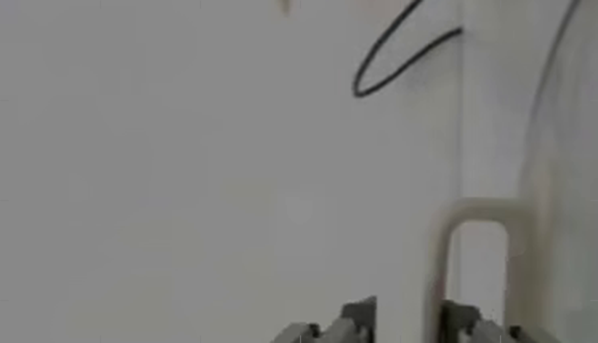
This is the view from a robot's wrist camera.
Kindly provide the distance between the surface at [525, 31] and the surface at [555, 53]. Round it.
7 centimetres.
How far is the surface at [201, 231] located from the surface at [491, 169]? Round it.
33 centimetres.
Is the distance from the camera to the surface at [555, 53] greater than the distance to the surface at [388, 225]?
No.
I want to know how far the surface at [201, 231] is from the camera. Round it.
62 centimetres.
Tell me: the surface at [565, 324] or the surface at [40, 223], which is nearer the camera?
The surface at [565, 324].
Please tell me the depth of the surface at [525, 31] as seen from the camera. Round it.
41 centimetres.
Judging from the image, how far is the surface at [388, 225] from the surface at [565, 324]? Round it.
31 centimetres.
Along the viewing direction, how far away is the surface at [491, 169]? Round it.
49 centimetres.
